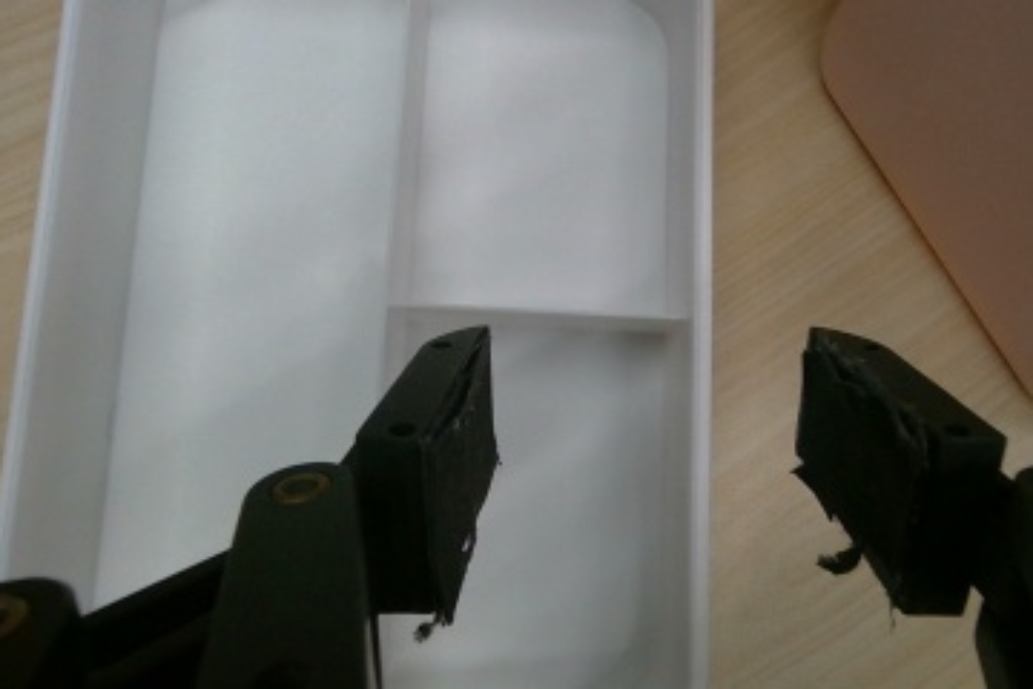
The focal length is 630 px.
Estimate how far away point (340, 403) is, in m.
0.17
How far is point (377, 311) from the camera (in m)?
0.17
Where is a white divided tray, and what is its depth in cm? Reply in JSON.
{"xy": [357, 176], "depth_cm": 17.6}
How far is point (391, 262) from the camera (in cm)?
17.5
